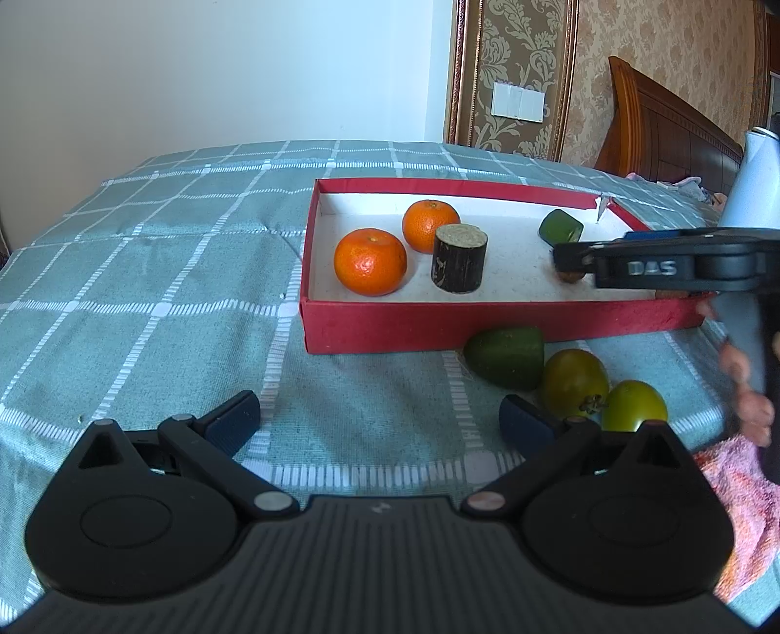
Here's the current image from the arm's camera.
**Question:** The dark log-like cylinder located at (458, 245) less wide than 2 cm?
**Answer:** No

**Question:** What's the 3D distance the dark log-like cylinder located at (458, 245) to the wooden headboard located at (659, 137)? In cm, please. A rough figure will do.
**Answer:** Approx. 135 cm

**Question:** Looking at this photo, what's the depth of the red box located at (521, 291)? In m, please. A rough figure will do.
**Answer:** Approx. 0.24 m

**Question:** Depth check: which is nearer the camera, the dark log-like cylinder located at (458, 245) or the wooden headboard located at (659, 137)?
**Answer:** The dark log-like cylinder

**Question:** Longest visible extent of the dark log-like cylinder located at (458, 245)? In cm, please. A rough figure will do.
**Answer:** Approx. 5 cm

